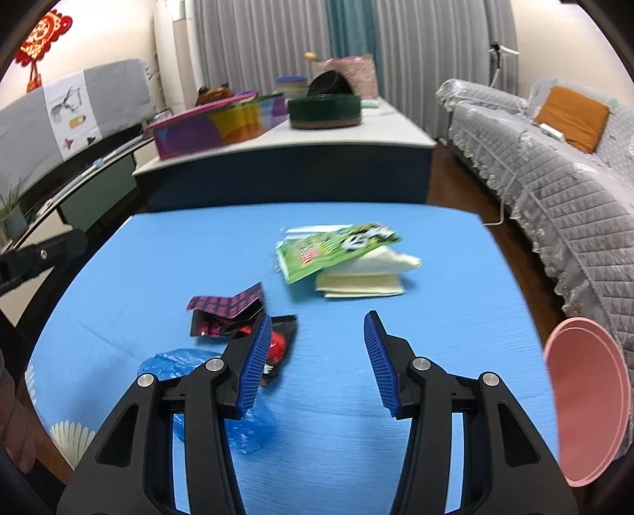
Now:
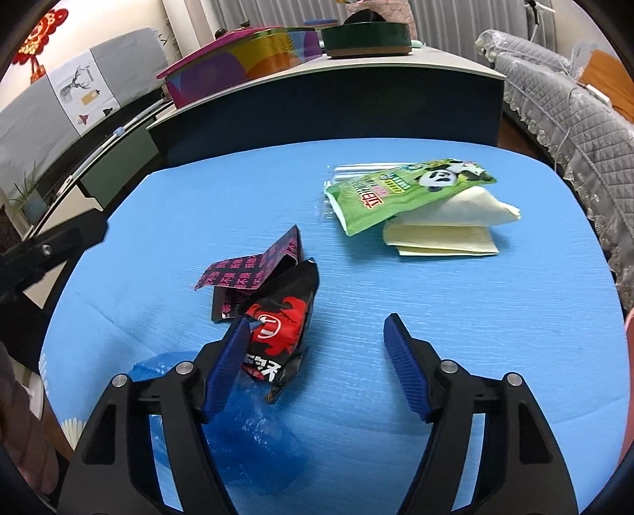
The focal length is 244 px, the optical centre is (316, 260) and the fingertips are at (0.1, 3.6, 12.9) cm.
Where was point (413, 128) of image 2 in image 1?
[357, 192]
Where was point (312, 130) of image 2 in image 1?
[272, 193]
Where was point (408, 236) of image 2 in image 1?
[334, 283]
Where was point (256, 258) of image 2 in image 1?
[228, 299]
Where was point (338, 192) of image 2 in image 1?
[286, 251]
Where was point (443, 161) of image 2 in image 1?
[366, 226]
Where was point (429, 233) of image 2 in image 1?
[349, 280]
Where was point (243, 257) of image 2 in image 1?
[217, 297]
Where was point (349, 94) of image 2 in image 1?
[303, 166]
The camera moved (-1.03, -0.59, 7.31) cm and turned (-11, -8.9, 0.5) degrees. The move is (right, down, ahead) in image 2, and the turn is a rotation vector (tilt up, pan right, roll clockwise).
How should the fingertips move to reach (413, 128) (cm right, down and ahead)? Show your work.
Match in image 1: (357, 192)
Lens distortion: too large to triangulate
Estimated depth: about 25.3 cm
Right of the camera: about 12.0 cm
Down from the camera: about -16.2 cm
From the fingertips = (right, down, depth) - fingertips = (12.0, -16.2, 25.3) - (0.1, 3.6, 12.9) = (11.9, -19.8, 12.4) cm
Would closing now pinch that exact spot? no
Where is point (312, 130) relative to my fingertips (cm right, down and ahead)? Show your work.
Match in image 1: (272, 193)
Lens distortion: too large to triangulate
Estimated depth: about 29.4 cm
Right of the camera: about -0.5 cm
Down from the camera: about -17.4 cm
From the fingertips = (right, down, depth) - fingertips = (-0.5, -17.4, 29.4) - (0.1, 3.6, 12.9) = (-0.6, -21.0, 16.5) cm
Would closing now pinch that exact spot? no
